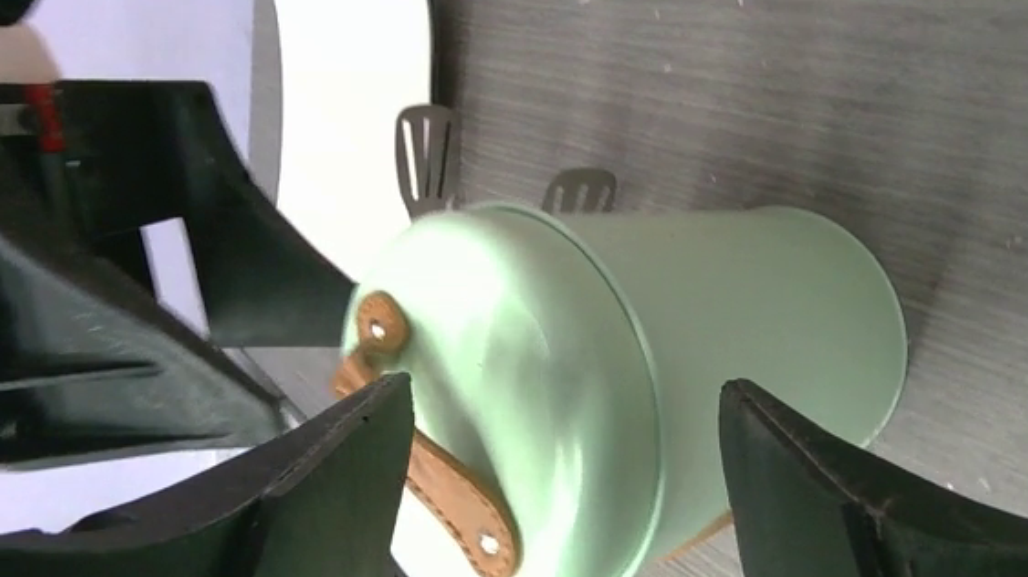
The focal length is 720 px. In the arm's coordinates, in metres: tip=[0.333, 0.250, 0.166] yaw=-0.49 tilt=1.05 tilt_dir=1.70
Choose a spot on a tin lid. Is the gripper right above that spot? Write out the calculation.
Tin lid: pixel (524, 362)
Spot straight below the gripper: (574, 389)
Error right in the image ≈ -0.010 m
Error up in the image ≈ 0.005 m
Image right, in the arm's axes = (cos(yaw), sin(yaw)) = (cos(-0.49), sin(-0.49)) = (0.882, -0.471)
Image up, in the arm's axes = (-sin(yaw), cos(yaw)) = (0.471, 0.882)
Move = error right × image right + error up × image up = -0.010 × (0.882, -0.471) + 0.005 × (0.471, 0.882) = (-0.006, 0.009) m
Target = tip + move = (0.333, 0.250) + (-0.006, 0.009) = (0.327, 0.259) m
Distance to move = √((-0.006)² + 0.009²) = 0.011 m
Lined up (within 0.02 m)? 0.011 < 0.02, so yes
